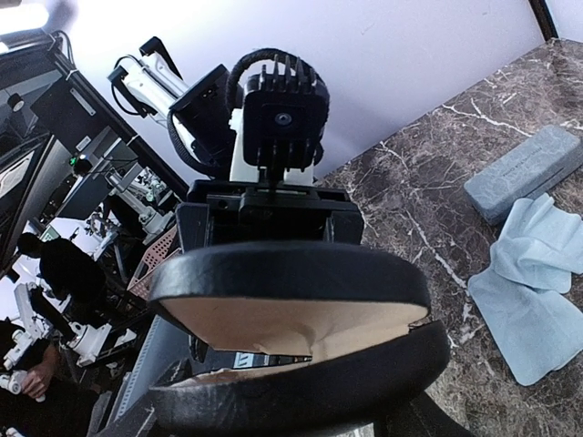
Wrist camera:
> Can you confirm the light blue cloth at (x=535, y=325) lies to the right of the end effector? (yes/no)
Yes.
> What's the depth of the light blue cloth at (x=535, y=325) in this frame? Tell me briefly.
7.9 inches from the camera.
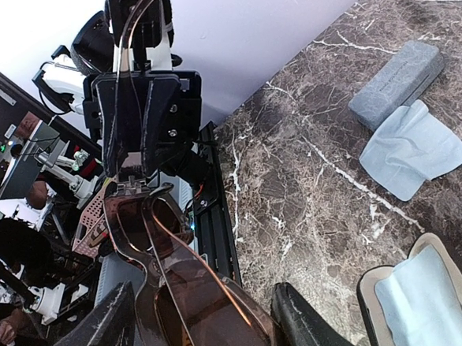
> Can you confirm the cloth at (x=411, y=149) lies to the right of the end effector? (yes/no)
Yes.
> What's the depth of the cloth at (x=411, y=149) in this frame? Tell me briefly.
9.8 inches from the camera.
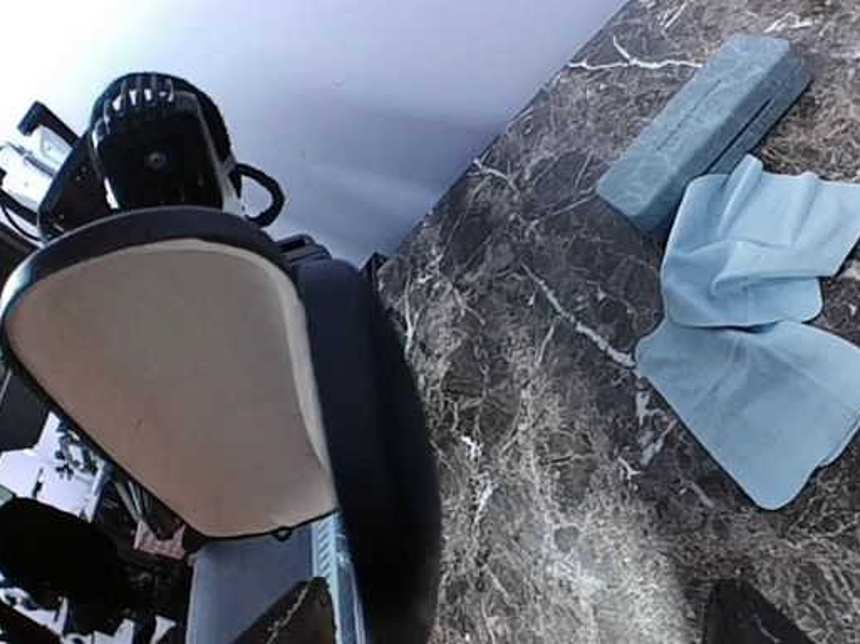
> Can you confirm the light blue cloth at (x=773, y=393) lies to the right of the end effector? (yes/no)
Yes.
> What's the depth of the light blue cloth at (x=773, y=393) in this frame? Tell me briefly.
9.5 inches from the camera.
